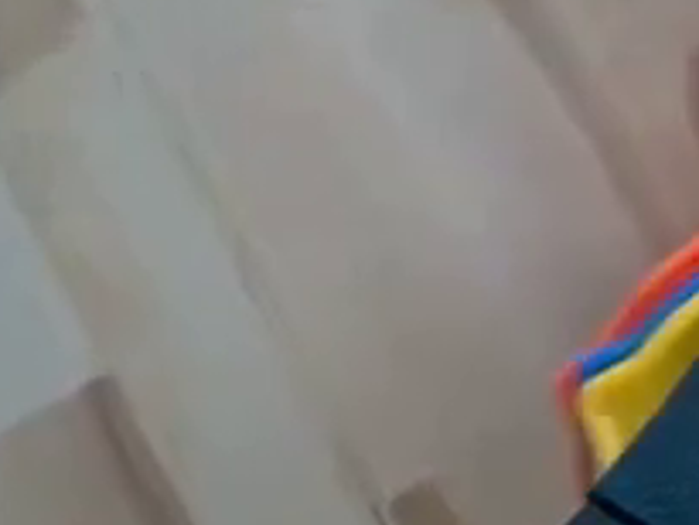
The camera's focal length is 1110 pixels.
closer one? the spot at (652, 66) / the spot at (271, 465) The spot at (652, 66).
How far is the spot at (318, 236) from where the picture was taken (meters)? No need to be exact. About 0.26 m.
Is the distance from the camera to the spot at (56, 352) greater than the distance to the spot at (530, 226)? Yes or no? Yes.
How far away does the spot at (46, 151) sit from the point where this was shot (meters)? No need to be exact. About 0.28 m.
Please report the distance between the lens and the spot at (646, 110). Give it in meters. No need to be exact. About 0.22 m.
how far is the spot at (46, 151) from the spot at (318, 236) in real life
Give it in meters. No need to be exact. About 0.07 m.
